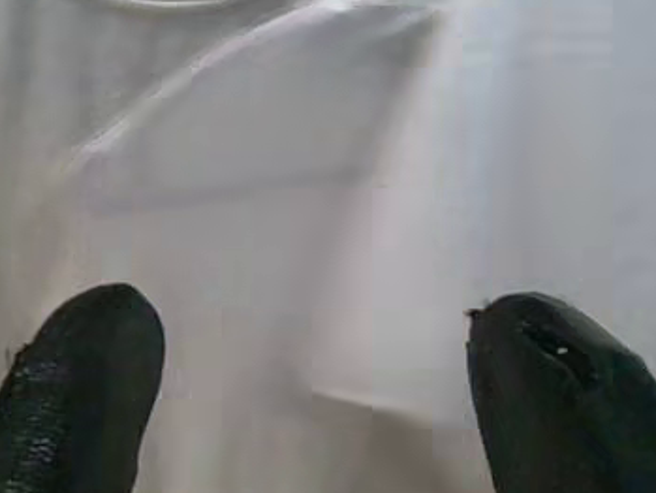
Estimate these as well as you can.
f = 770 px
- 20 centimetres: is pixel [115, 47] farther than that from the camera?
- Yes
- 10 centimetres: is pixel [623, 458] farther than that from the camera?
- No
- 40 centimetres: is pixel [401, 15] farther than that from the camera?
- No
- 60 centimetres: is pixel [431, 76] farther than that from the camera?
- No
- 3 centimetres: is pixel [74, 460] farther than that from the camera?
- Yes
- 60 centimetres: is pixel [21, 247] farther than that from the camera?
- No
